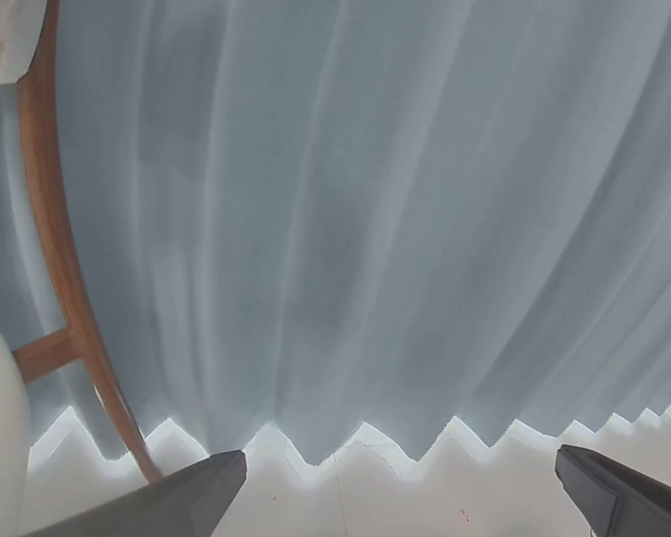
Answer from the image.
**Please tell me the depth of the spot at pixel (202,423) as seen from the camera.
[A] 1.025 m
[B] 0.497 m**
B

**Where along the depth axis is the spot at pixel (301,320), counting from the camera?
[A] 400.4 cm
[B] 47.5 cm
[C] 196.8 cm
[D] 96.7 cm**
B

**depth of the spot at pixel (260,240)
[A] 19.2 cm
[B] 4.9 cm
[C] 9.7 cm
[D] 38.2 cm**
D

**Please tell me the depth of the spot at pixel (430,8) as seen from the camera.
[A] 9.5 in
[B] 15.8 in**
A

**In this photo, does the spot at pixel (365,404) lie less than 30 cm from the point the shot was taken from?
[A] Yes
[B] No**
B

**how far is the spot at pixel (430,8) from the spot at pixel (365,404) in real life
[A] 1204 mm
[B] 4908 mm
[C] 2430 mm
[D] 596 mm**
D

